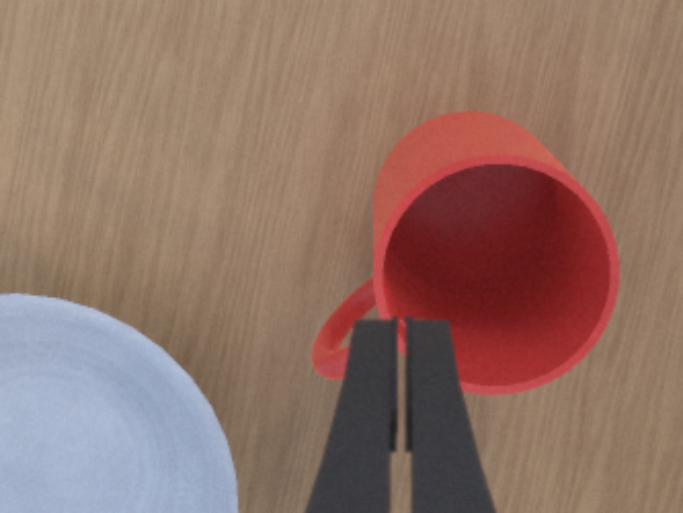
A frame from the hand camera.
Query: depth of the bowl located at (15,499)
In cm, please. A rough figure will do.
Result: It's about 51 cm away.
Query: In this picture, how far from the camera is the mug located at (485,255) (cm)? A rough figure will do.
Result: 48 cm.
Query: Work out how far the spot at pixel (405,310) is from the camera's viewpoint. In cm, please. A rough figure will do.
Result: 42 cm from the camera.
Query: Let me know whether the spot at pixel (218,105) is farther from the camera than 33 cm. Return a boolean.
Result: True
